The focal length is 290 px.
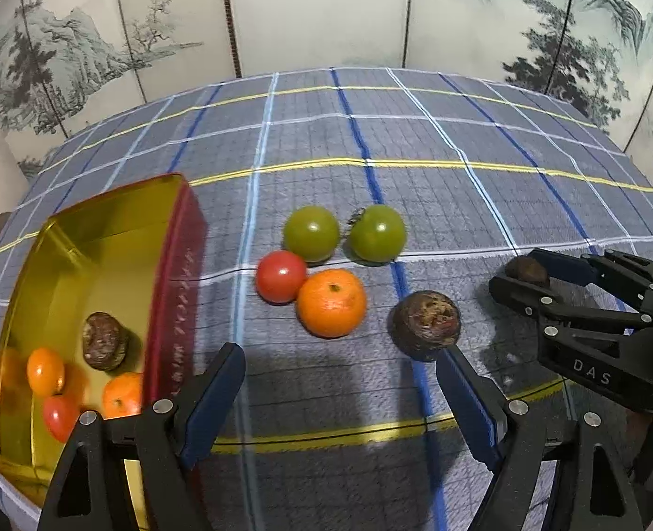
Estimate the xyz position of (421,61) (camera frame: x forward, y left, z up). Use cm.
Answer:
(67.9, -28.1, 61.9)

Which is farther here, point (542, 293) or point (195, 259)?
point (195, 259)

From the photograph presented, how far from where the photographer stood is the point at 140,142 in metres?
0.330

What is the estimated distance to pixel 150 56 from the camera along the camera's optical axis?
2.187 feet

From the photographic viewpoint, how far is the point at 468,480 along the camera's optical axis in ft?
0.351

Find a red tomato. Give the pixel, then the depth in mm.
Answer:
(281, 277), 158 mm

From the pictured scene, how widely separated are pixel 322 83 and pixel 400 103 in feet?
0.454

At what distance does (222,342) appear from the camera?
0.528 feet

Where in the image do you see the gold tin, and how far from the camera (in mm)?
(184,251), 166 mm

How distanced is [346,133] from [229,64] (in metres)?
0.670

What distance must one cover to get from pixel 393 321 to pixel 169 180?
0.185 metres

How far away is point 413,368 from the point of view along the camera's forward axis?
14.7 cm

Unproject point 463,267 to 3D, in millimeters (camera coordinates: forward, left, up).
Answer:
(185, -95, -1)

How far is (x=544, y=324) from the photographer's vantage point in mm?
111

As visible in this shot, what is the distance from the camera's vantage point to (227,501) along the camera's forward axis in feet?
0.353

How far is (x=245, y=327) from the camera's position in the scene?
0.166 meters

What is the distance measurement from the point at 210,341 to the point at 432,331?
0.128m

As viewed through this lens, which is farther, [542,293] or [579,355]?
[542,293]

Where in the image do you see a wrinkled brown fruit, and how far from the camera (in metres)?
[425,324], 0.138 metres

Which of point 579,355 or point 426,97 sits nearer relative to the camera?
point 579,355
